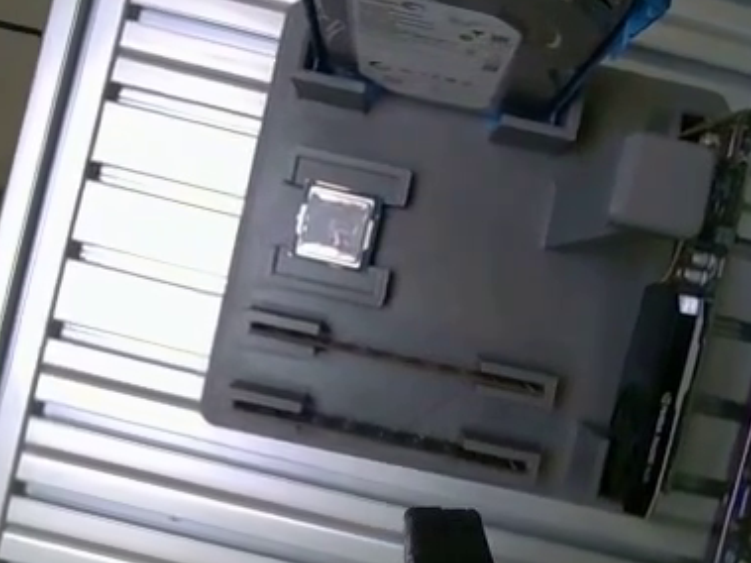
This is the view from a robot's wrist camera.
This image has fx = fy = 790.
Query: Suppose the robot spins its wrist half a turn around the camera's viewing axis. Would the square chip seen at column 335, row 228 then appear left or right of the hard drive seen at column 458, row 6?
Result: right
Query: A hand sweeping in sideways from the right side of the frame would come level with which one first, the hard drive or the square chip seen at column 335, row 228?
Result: the hard drive
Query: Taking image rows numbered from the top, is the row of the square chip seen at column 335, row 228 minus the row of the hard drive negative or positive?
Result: positive
